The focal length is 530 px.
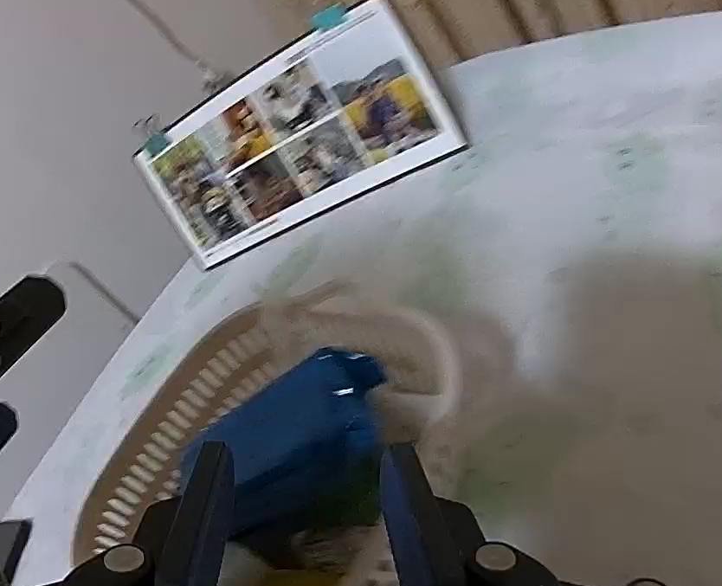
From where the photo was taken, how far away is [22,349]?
140mm

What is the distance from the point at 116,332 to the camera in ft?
3.016

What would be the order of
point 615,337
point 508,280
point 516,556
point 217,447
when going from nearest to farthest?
point 516,556 → point 217,447 → point 615,337 → point 508,280

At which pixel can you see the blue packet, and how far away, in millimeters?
(306, 427), 160 millimeters

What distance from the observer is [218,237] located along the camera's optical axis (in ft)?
1.670

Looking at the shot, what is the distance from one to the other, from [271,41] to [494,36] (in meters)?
0.514

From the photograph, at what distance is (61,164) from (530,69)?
807 millimetres

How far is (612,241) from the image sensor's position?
0.848 ft

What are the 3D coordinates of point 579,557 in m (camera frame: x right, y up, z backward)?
(0.080, -0.092, -0.161)

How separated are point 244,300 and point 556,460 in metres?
0.300

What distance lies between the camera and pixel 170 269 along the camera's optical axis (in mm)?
988

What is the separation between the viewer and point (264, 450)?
6.49 inches

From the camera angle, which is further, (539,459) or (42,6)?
(42,6)

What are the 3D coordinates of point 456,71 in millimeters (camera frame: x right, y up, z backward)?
(94, 210, -471)

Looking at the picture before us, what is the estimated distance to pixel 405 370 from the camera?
194mm

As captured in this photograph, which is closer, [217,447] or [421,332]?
[217,447]

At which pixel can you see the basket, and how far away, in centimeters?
(150, 427), 24.9 centimeters

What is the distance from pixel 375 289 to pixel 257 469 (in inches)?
7.77

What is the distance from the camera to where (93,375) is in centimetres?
89.0
